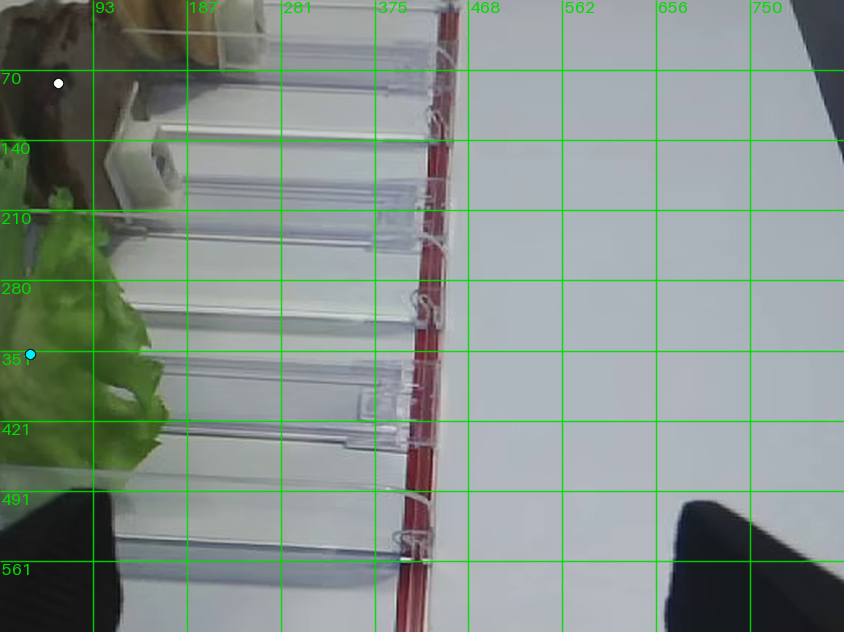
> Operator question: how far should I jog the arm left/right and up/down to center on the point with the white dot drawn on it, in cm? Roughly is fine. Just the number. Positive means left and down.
13, -6
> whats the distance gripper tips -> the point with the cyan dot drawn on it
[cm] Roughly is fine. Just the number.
19
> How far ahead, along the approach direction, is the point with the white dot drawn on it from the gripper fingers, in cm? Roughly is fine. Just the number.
22
